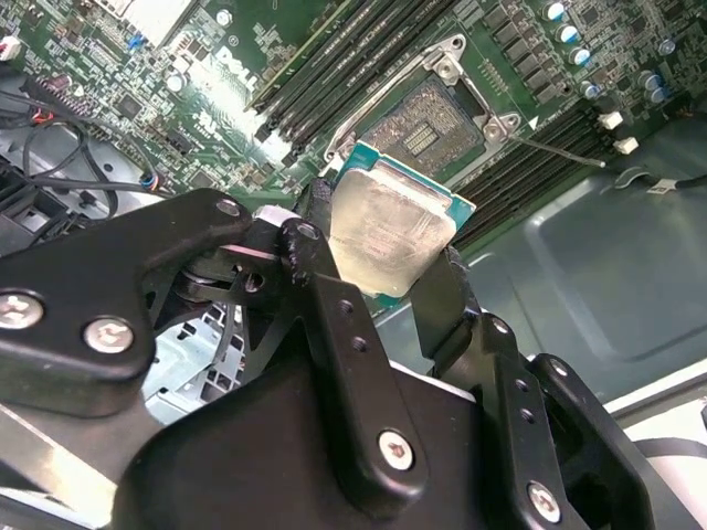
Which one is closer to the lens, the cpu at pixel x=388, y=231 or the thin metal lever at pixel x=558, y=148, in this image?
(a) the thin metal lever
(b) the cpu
(b) the cpu
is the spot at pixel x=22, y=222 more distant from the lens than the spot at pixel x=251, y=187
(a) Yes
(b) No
(b) No
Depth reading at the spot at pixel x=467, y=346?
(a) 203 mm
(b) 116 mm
(b) 116 mm
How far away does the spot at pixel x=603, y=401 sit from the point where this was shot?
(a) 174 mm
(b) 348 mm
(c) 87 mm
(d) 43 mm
(a) 174 mm
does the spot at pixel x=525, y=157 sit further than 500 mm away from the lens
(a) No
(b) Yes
(a) No
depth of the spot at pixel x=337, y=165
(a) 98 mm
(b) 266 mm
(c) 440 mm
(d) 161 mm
(b) 266 mm
